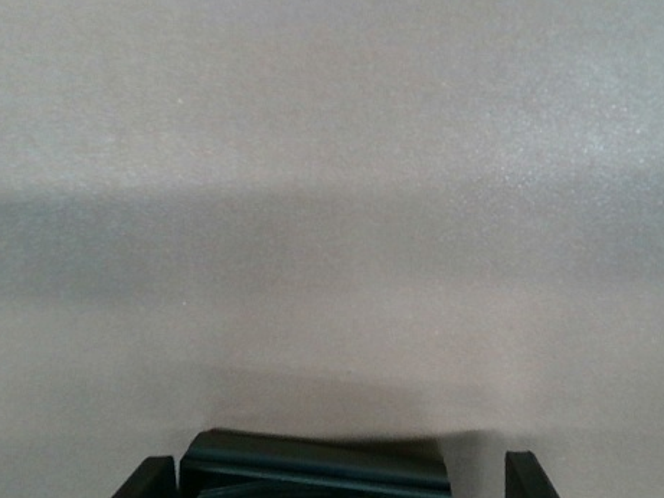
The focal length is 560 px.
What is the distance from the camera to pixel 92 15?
5.97 inches

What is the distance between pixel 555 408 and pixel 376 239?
0.068 metres

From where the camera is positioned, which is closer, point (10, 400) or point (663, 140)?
point (663, 140)

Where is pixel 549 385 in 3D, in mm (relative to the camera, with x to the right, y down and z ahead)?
(60, 37, 148)

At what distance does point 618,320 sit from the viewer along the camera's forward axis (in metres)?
0.144

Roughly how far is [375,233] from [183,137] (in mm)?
57

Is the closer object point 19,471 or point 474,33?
point 474,33

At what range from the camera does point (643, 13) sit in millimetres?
136

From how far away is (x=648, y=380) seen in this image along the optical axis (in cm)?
14.4

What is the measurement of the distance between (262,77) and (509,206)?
7.3 cm

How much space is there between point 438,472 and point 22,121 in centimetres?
14.6

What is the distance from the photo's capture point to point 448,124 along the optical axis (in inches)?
5.67

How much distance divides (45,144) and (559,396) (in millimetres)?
156

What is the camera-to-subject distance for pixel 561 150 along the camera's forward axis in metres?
0.141

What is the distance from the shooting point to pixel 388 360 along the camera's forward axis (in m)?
0.152

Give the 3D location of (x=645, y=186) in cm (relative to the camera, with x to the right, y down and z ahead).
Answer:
(8.2, -1.7, 14.0)

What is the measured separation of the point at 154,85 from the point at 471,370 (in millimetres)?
114

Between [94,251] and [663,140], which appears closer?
[663,140]

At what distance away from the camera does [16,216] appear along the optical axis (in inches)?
6.28

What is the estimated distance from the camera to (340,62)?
145 mm

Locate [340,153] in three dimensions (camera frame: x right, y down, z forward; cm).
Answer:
(0.3, -2.5, 14.8)
